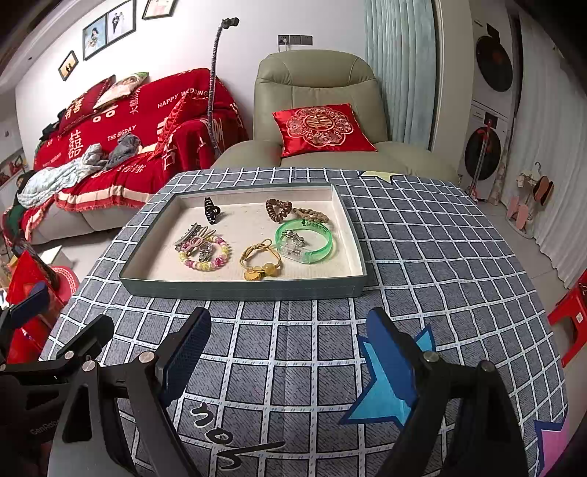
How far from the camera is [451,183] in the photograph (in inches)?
18.83

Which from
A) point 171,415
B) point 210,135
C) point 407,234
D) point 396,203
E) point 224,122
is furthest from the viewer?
point 224,122

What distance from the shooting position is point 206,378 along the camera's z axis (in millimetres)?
175

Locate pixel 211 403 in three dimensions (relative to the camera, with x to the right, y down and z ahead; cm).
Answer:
(-6.6, 13.3, 15.7)

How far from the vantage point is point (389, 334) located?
0.272 feet

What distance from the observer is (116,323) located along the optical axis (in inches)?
8.45

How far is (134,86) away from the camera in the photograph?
1083mm

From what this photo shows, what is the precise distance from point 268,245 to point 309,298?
97 millimetres

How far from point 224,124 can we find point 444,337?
142.1 cm

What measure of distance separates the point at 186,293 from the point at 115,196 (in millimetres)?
1122

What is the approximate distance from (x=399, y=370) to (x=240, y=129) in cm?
166.5

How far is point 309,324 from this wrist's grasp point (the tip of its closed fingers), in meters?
0.098

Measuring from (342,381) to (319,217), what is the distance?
23.9 centimetres

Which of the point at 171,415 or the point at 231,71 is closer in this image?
the point at 171,415

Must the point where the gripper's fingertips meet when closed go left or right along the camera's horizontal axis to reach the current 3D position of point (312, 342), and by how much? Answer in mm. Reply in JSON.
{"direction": "right", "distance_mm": 22}

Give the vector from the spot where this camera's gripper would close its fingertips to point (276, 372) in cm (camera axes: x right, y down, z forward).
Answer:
(-1.1, 7.2, 5.1)

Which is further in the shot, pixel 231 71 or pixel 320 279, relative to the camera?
pixel 231 71

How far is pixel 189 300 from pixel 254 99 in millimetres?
1303

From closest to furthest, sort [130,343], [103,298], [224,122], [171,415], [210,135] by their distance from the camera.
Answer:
[171,415] → [130,343] → [103,298] → [210,135] → [224,122]

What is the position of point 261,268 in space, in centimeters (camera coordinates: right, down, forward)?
(-3.2, 2.1, 27.1)

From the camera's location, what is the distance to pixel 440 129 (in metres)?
0.906

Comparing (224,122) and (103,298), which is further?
(224,122)

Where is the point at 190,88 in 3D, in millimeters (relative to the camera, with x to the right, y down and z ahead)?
(-674, -1126, 1157)

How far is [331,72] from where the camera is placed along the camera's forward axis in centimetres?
100.3

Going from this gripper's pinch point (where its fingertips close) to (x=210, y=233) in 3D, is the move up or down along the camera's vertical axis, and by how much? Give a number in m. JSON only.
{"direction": "up", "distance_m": 0.062}

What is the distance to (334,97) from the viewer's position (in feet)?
3.431

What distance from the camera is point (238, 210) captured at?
1.230ft
